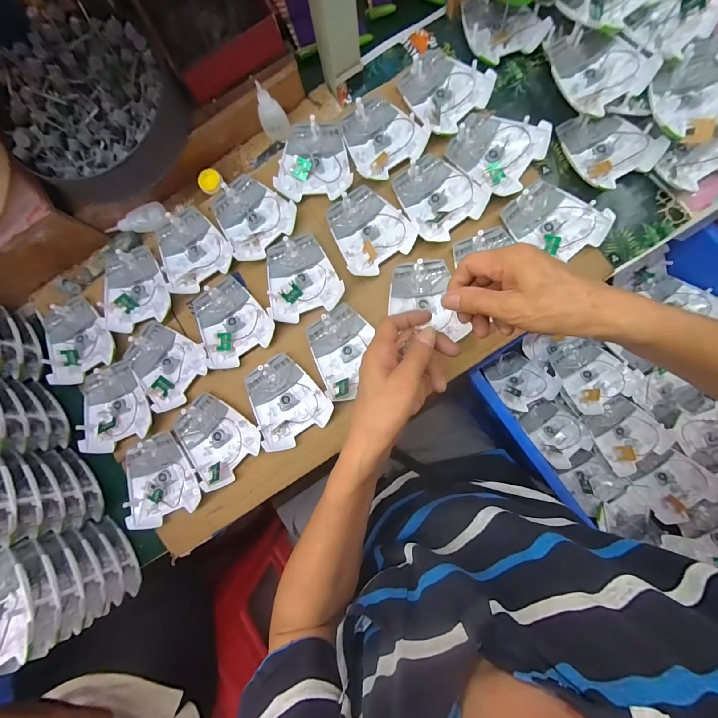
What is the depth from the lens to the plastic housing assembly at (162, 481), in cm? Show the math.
Edge pixels: (159, 433), (159, 527)
True size parallel to the image plane ≈ 12.4 cm
Apparent size = 527 − 433 = 94 px
Focal length ≈ 330 px
Depth = focal length × true size ÷ apparent size = 330 × 12.4 ÷ 94 = 43.5 cm
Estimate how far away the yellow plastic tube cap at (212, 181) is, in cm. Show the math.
Edge pixels: (201, 171), (218, 191)
True size parallel to the image plane ≈ 3.7 cm
Apparent size = √((218 − 201)² + (191 − 171)²) = 26 px
Depth = focal length × true size ÷ apparent size = 330 × 3.7 ÷ 26 = 47.0 cm
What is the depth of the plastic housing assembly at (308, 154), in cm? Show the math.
Edge pixels: (312, 115), (312, 195)
True size parallel to the image plane ≈ 10.7 cm
Apparent size = 195 − 115 = 80 px
Depth = focal length × true size ÷ apparent size = 330 × 10.7 ÷ 80 = 44.1 cm
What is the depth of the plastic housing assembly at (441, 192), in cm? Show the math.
Edge pixels: (399, 173), (450, 240)
True size parallel to the image plane ≈ 10.9 cm
Apparent size = √((450 − 399)² + (240 − 173)²) = 84 px
Depth = focal length × true size ÷ apparent size = 330 × 10.9 ÷ 84 = 42.8 cm
